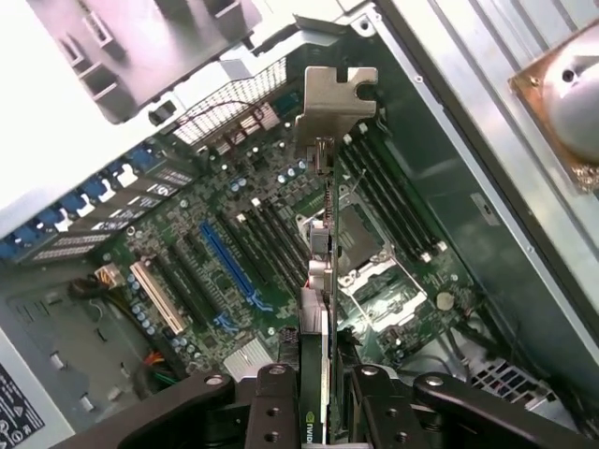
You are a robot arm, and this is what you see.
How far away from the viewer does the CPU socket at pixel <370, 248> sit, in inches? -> roughly 15.4 inches
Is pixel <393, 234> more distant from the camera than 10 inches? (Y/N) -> Y
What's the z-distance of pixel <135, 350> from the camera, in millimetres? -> roughly 367 millimetres
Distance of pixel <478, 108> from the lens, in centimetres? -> roughly 41.6 centimetres
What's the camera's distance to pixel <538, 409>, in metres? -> roughly 0.320 metres
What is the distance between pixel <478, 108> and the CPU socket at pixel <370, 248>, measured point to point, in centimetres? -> roughly 20.5 centimetres
